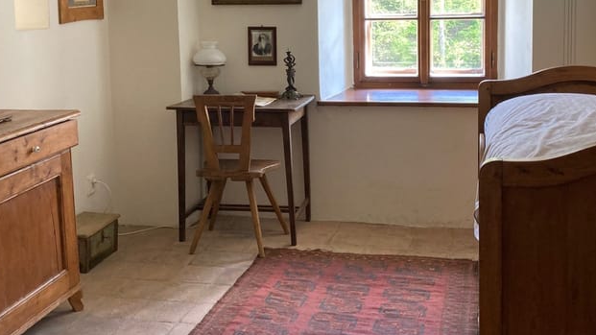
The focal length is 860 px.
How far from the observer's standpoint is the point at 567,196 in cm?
237

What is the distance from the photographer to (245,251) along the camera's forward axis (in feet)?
15.7

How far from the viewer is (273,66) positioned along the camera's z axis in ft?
17.5

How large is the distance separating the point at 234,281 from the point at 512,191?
2181mm

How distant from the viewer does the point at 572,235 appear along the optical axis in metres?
2.37

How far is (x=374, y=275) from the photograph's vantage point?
4.38m

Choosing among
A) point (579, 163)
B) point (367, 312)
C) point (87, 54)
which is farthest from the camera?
point (87, 54)

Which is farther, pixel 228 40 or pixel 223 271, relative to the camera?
pixel 228 40

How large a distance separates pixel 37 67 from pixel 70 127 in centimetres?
80

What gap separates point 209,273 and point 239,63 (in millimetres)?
1522

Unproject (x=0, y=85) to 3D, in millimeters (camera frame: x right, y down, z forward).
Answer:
(-1411, -387, 4048)

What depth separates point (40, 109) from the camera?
413 centimetres

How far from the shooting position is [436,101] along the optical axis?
5105mm

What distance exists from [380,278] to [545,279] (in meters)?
1.94

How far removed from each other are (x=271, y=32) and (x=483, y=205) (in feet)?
10.2

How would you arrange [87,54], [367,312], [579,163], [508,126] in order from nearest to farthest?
1. [579,163]
2. [508,126]
3. [367,312]
4. [87,54]

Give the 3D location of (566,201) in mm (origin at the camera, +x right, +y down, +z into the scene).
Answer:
(743, 93, 2370)

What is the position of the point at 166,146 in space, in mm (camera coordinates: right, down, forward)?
(-806, -130, 5242)

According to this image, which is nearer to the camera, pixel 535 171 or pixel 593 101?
pixel 535 171

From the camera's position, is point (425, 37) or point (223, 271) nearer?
point (223, 271)

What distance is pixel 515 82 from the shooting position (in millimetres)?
4101

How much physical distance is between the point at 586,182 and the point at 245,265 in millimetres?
2505

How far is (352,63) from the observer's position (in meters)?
5.84
